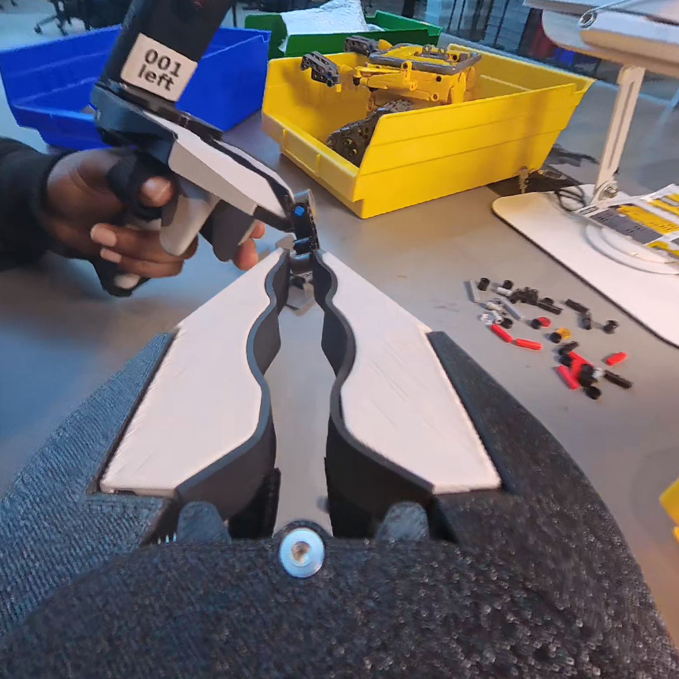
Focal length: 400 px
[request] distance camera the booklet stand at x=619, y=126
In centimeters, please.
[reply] That's 36.0 centimetres.
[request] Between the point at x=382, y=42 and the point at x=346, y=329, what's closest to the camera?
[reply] The point at x=346, y=329 is nearer the lens.
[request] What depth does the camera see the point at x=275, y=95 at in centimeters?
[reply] Its depth is about 43.6 centimetres.
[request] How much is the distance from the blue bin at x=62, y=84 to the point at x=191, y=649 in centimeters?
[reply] It comes to 64.4 centimetres.
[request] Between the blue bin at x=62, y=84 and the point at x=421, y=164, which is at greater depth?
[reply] The blue bin at x=62, y=84 sits farther back.
